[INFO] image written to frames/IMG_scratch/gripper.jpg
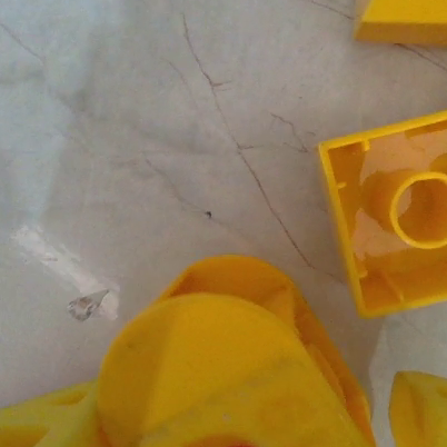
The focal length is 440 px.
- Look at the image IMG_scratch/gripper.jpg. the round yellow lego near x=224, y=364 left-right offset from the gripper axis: 0.6 cm to the left
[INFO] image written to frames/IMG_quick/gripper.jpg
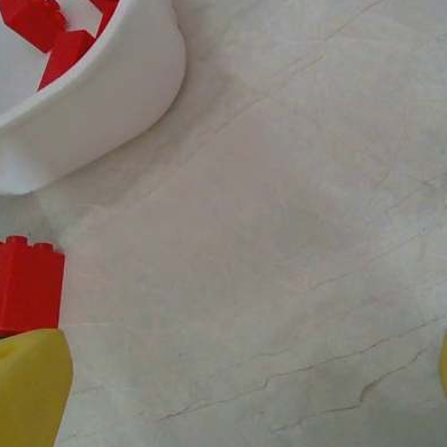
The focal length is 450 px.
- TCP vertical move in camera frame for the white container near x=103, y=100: up
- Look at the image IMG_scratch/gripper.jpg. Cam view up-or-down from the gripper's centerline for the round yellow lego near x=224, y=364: up
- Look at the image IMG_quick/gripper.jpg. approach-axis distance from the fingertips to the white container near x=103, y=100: 11.9 cm
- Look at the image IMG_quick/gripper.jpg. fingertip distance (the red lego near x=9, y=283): 14.9 cm
